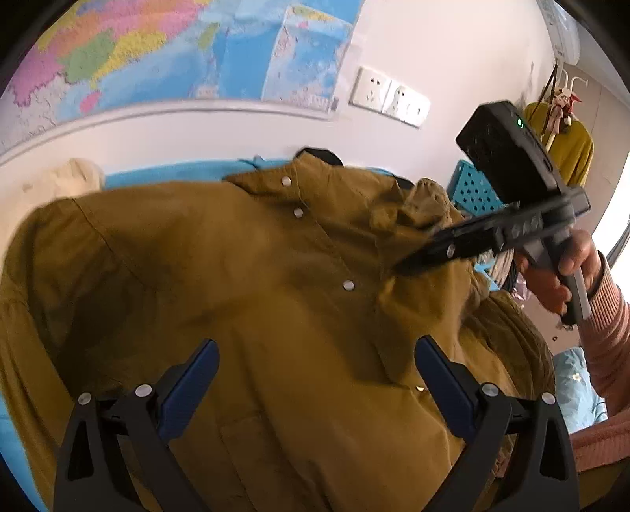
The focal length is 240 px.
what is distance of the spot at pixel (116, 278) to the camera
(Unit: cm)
approximately 14.2 cm
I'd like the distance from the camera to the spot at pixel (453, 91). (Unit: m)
approximately 0.443 m
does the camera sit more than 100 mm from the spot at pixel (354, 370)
yep
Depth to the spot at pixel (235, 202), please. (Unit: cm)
approximately 29.0 cm
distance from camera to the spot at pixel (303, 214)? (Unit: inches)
approximately 12.7 in
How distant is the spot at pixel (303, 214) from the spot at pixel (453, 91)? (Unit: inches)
approximately 23.1 in
